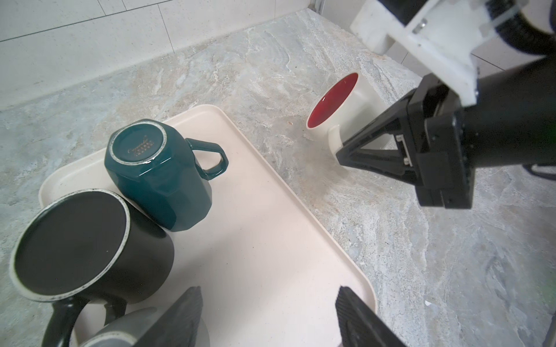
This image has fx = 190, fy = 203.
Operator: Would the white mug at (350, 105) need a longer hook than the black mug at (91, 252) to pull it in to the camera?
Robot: yes
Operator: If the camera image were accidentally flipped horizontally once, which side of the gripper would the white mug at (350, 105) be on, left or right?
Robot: left
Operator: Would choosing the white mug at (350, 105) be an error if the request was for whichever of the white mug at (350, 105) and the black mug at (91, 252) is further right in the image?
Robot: no
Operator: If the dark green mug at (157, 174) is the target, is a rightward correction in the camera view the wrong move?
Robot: yes
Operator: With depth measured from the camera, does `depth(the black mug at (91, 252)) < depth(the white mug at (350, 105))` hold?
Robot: yes
